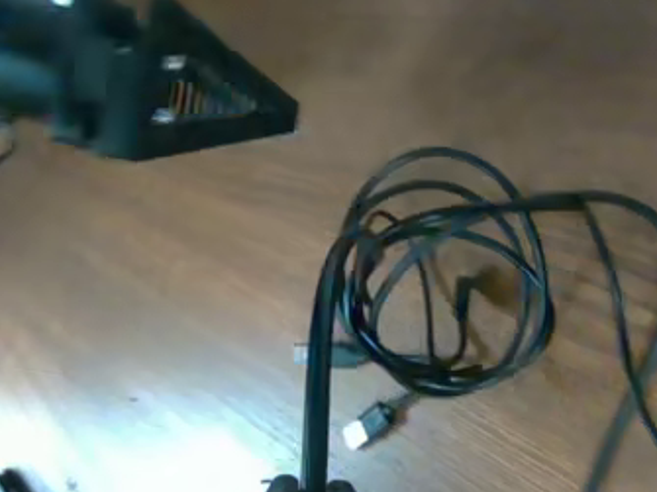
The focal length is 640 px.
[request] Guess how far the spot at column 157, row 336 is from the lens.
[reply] It's roughly 49.5 cm from the lens.
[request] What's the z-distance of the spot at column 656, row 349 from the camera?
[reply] 26.2 cm, roughly.
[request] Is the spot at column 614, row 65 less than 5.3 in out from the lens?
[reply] No.
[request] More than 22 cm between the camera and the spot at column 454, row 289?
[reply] Yes.
